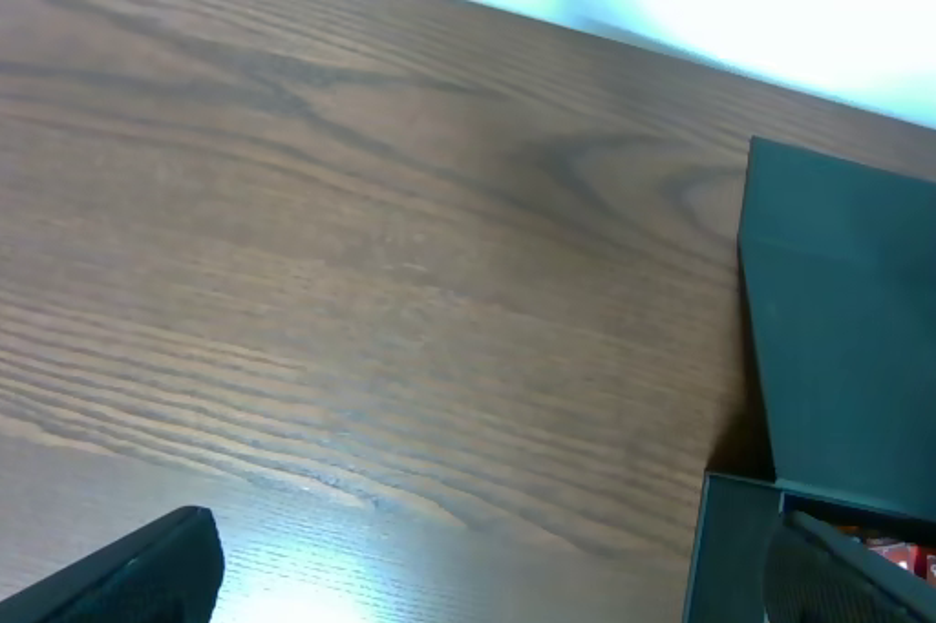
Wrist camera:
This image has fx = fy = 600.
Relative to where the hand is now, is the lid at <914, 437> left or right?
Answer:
right
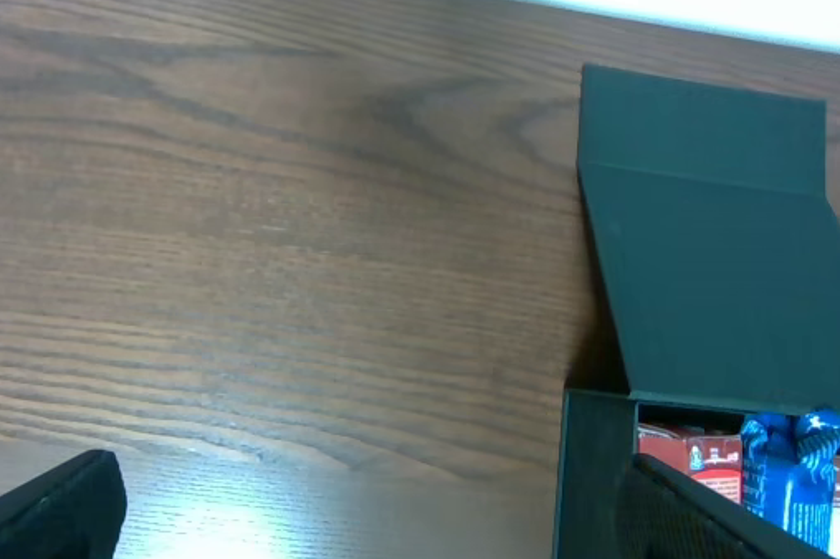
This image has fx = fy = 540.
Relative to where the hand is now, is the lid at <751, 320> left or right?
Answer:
right
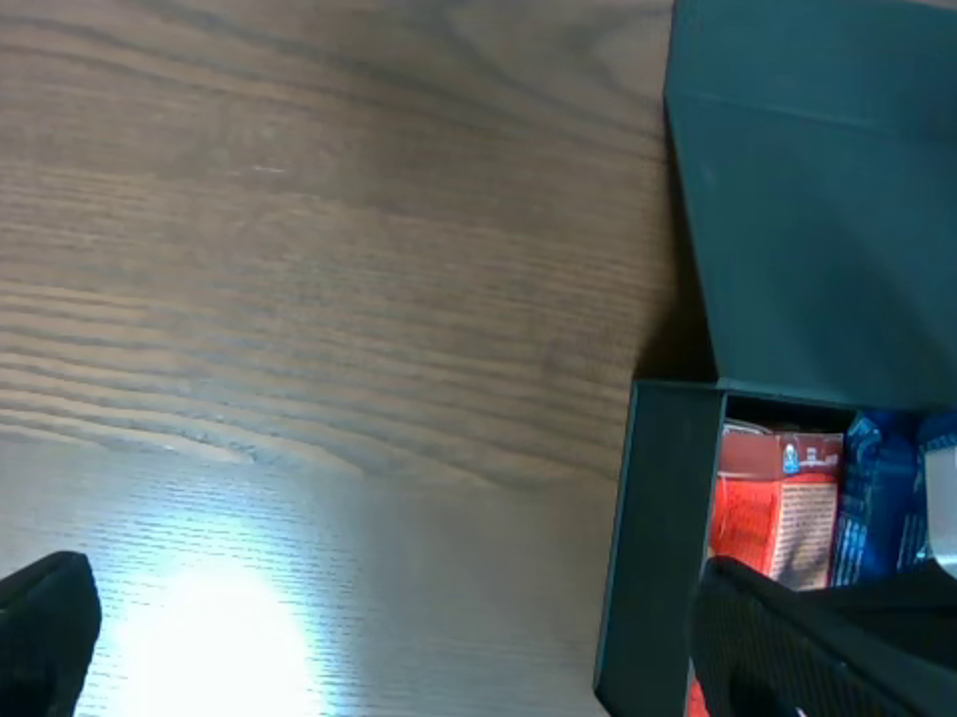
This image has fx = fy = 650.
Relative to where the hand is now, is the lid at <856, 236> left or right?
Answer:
right
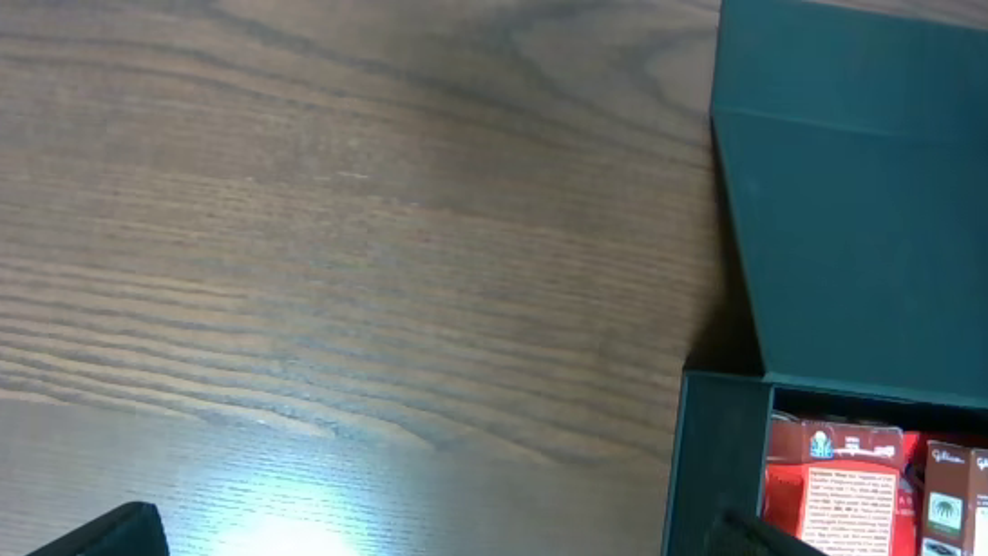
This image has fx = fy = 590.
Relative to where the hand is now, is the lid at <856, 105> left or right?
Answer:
right
